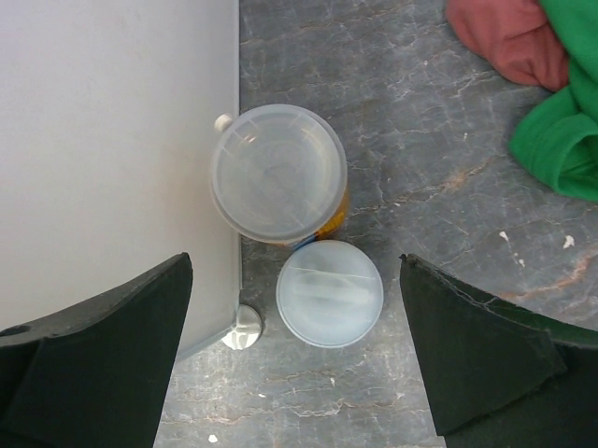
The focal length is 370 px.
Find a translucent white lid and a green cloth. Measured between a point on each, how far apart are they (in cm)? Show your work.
Translucent white lid: pixel (329, 288), depth ≈ 23.1 cm
Green cloth: pixel (555, 139), depth ≈ 25.1 cm
Gap across the image ≈ 18.8 cm
Depth gap = 25.1 − 23.1 = 2.0 cm
Straight-line distance = √(gap across the image² + depth gap²) = √(18.8² + 2.0²) = 18.9 cm
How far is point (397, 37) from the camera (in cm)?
31.4
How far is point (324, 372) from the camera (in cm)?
29.3
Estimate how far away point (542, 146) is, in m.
0.257
